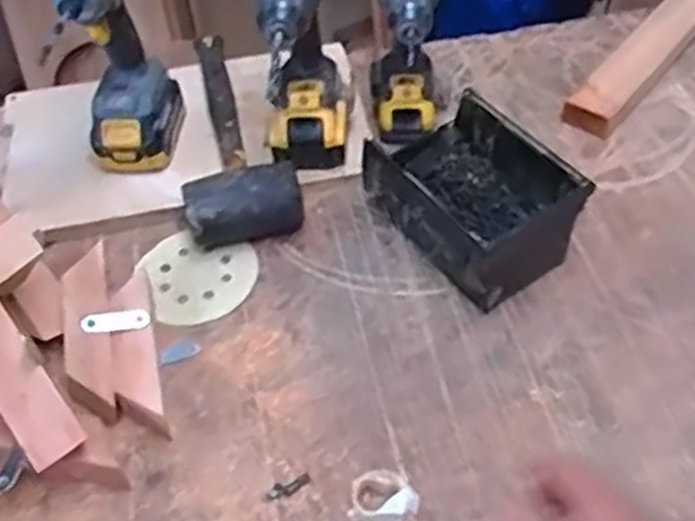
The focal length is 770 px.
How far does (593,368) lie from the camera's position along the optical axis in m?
0.686

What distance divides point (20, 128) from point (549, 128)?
0.605 metres

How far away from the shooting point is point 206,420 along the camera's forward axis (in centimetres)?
67.7

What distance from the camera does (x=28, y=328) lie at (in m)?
0.716

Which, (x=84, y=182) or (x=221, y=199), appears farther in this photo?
(x=84, y=182)

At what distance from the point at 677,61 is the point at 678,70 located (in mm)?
16

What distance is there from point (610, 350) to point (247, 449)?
33.1cm

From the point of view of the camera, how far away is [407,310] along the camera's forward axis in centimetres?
73.5

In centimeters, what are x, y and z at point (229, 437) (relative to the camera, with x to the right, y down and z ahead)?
(-9.6, 14.5, 65.8)

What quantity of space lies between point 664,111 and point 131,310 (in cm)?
63.2

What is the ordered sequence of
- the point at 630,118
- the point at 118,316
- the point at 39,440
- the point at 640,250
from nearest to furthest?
the point at 39,440
the point at 118,316
the point at 640,250
the point at 630,118

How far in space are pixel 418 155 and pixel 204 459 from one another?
359 mm

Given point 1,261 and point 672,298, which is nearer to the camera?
point 1,261

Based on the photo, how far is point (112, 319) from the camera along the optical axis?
2.244 feet

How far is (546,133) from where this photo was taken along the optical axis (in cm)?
87.9

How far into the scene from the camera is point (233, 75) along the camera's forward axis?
3.056 ft

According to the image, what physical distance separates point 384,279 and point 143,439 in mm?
260

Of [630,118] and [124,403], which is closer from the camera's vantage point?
[124,403]

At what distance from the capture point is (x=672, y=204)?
2.610 feet

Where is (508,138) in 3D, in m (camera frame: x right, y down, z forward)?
(0.156, -0.118, 0.731)

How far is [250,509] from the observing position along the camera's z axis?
2.038 feet

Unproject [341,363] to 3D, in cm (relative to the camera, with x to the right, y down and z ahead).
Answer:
(-0.4, 9.1, 69.8)

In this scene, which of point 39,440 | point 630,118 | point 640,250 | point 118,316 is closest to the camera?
point 39,440
